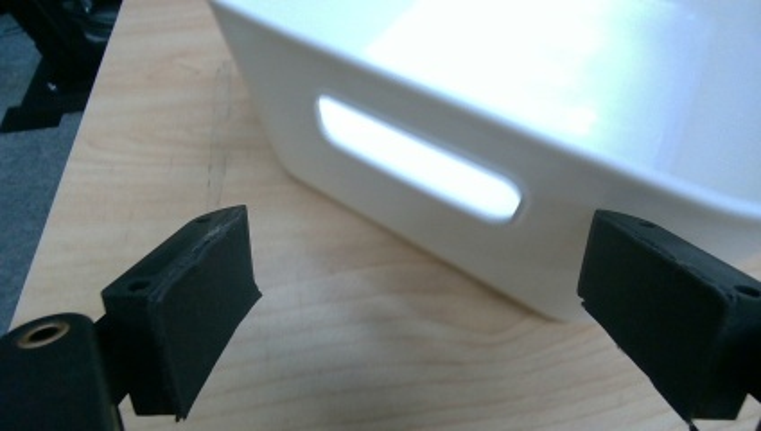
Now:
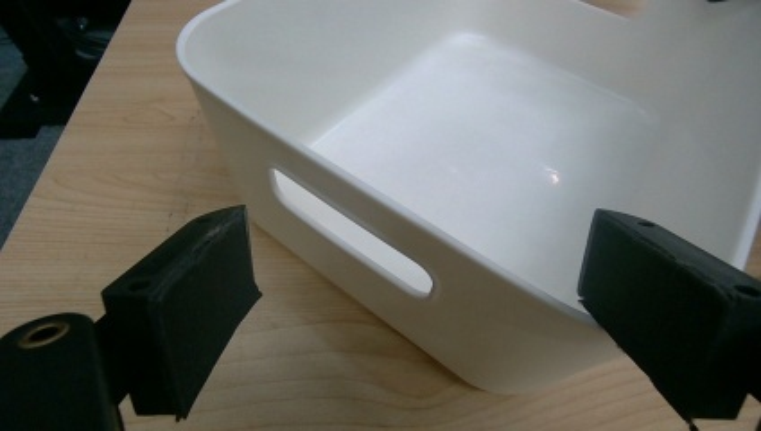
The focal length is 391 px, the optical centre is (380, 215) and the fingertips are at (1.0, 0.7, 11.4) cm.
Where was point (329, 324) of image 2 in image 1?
[385, 265]
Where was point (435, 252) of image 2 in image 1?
[530, 159]
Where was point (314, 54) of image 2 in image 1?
out of view
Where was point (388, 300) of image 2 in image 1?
[452, 234]
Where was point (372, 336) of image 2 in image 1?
[430, 275]
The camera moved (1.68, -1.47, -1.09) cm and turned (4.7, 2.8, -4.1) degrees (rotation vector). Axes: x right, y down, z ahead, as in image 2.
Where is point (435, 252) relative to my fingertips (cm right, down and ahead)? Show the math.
Match in image 1: (530, 159)
Lens distortion: small
Corrected for the turn = (530, 159) rotated by (-4.7, -2.8, 4.1) degrees = (510, 202)
Parallax in x = 510 − 435 = 75 px
Pixels from centre = 510 − 380 = 130 px
Depth = (focal length × move right − pixels from centre × move ahead) ÷ parallax = (391 × 1.68 − 130 × (-1.09)) ÷ 75 = (656.88 − (-141.7)) ÷ 75 = 798.58 ÷ 75 = 10.6 cm
Right of the camera = (x − centre x) × depth ÷ focal length = (435 − 380) × 10.6 ÷ 391 = 1.5 cm
Down from the camera = (y − centre y) × depth ÷ focal length = (252 − 215) × 10.6 ÷ 391 = 1.0 cm
Offset = (right, down, depth) − fingertips = (1.5, 1.0, 10.6) − (1.0, 0.7, 11.4) = (0.5, 0.3, -0.8) cm
If I closed now, would that point be between the fingertips? yes
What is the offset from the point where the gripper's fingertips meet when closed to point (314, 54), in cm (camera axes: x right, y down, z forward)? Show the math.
Match in image 1: out of view, so can't triangulate
Estimated depth ≈ 21.9 cm
Right of the camera = (x − centre x) × depth ÷ focal length = (314 − 380) × 21.9 ÷ 391 = -3.7 cm
Down from the camera = (y − centre y) × depth ÷ focal length = (54 − 215) × 21.9 ÷ 391 = -9.0 cm
Offset = (right, down, depth) − fingertips = (-3.7, -9.0, 21.9) − (1.0, 0.7, 11.4) = (-4.7, -9.7, 10.5) cm
If I closed now, would that point be between the fingertips? no
